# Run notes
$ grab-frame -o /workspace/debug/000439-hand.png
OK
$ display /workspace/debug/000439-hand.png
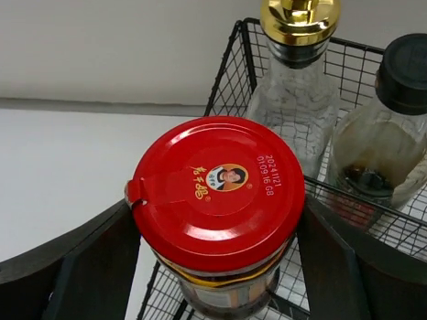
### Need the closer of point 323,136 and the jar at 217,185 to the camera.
Should be the jar at 217,185.

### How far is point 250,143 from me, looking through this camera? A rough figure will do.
Roughly 141 mm from the viewpoint.

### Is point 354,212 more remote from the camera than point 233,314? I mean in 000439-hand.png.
Yes.

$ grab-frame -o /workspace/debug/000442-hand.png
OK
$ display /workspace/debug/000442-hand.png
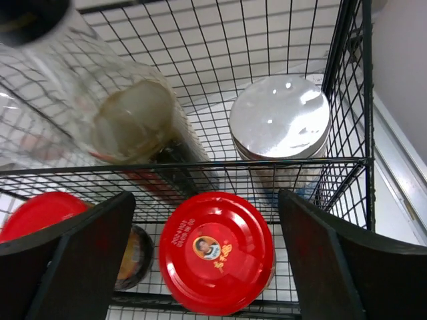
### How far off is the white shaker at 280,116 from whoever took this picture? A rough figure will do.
It's 151 mm away.

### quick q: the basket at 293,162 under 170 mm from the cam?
Yes.

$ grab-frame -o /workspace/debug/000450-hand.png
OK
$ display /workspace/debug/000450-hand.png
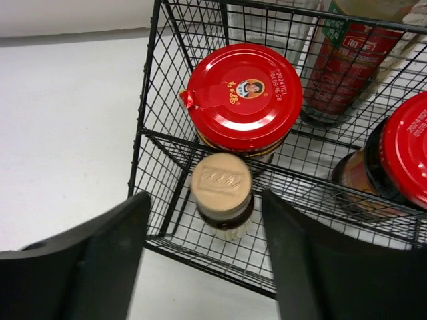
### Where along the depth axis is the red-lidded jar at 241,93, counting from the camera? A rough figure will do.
Looks like 146 mm.

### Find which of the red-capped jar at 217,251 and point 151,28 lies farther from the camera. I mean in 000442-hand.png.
point 151,28

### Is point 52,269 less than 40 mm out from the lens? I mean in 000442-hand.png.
No.

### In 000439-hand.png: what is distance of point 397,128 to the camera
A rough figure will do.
185 mm or so.

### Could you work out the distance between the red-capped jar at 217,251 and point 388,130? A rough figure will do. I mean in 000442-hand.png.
About 317 mm apart.

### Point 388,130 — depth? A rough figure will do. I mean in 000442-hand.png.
About 345 mm.

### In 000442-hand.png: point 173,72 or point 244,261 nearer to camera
It looks like point 244,261 is nearer.

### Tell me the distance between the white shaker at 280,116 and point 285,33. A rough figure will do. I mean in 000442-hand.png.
They're about 272 mm apart.

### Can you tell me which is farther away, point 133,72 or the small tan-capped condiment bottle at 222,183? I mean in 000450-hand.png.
Point 133,72 sits farther back.

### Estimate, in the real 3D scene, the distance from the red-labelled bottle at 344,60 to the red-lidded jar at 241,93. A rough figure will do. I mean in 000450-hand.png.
I'd say 69 mm.

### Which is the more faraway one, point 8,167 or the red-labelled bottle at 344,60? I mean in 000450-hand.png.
Looks like point 8,167.

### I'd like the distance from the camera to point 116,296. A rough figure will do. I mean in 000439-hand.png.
About 116 mm.

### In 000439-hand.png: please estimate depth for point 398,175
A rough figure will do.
215 mm.

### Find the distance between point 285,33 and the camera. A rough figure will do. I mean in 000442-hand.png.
About 366 mm.

